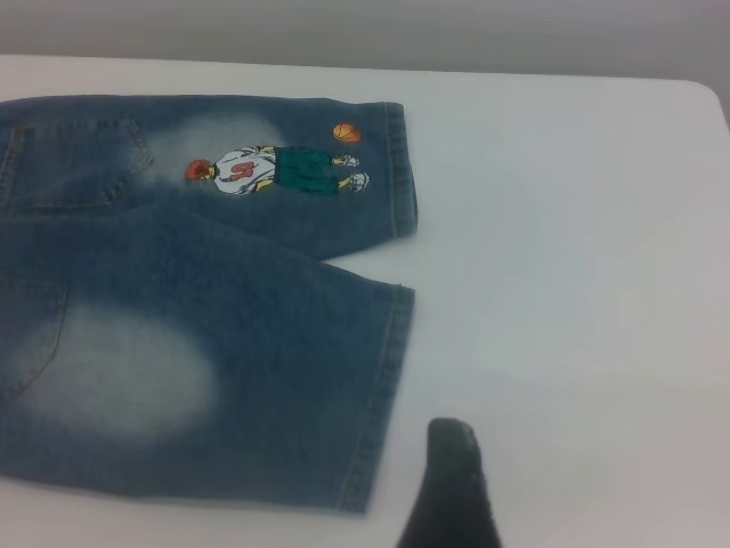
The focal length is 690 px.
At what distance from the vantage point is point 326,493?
43.8 centimetres

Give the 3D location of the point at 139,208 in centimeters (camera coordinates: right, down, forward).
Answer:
(-18.3, -6.0, 58.3)

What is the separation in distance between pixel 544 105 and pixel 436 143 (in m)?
0.125

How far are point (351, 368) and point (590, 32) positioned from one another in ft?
1.554

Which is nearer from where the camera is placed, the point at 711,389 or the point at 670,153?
the point at 711,389

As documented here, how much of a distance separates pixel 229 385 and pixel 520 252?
0.854ft

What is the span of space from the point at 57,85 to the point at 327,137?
0.311 m

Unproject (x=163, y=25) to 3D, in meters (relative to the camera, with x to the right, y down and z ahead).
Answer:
(-0.220, -0.287, 0.788)

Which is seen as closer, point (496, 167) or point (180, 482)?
point (180, 482)

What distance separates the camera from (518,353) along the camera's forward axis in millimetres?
511

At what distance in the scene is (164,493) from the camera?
441mm

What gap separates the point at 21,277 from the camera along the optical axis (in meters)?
0.547

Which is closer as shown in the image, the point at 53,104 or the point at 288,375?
the point at 288,375

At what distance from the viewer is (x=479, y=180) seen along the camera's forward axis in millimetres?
634

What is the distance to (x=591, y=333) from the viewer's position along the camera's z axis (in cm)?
52.1

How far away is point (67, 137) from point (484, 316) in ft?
1.451

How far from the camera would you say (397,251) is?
57.9 cm

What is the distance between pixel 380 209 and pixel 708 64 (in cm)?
41.7

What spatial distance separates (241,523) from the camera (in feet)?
1.405

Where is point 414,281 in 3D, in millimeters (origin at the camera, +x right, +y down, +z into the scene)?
(45, 1, 557)

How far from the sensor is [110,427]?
46.6 cm
